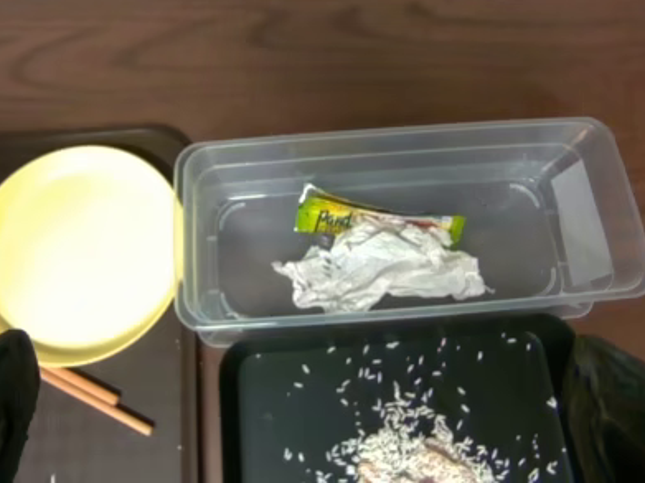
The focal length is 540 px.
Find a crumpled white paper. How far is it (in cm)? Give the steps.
Pixel: (381, 274)
Opposite edges: (280, 273), (450, 249)
Apparent span = √((450 - 280)² + (273 - 249)²) = 172 px
Real span ≈ 13.9 cm
Depth = focal length · real span / apparent span = 540 · 13.9 / 172 = 43.6 cm
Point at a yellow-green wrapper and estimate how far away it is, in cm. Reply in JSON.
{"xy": [338, 213], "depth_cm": 45.2}
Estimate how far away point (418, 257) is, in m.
0.431
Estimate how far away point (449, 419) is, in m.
0.412
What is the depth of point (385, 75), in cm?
52.6
